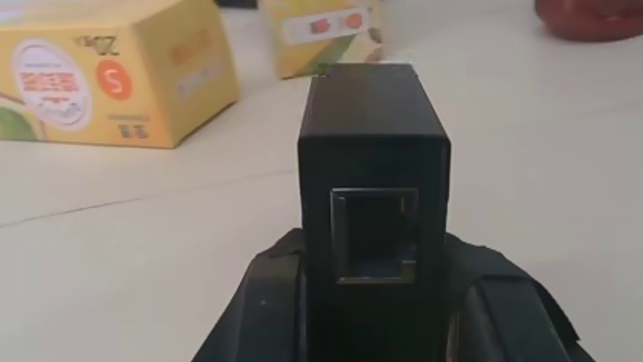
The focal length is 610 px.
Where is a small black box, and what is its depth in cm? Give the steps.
Pixel: (374, 153)
Opposite edges: (306, 269), (443, 269)
Size in pixels = 443 - 306 = 137 px
Physical size ~ 1.8 cm
Distance = focal length * physical size / size in pixels = 610 * 1.8 / 137 = 8.0 cm
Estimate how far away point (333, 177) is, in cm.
7.8
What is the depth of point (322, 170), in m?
0.08
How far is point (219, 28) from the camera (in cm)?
29.8
